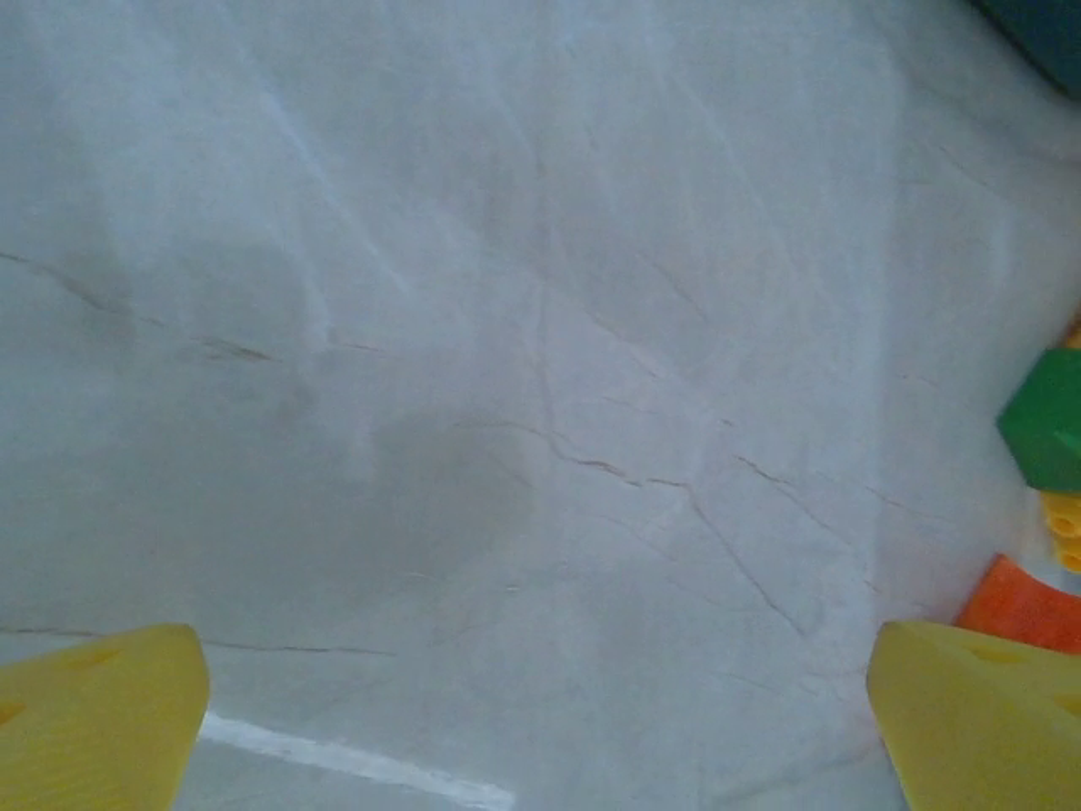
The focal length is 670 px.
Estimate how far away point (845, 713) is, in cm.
18.3
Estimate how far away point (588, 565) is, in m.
0.140
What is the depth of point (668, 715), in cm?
15.5
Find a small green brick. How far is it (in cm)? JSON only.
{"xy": [1041, 418], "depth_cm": 18.6}
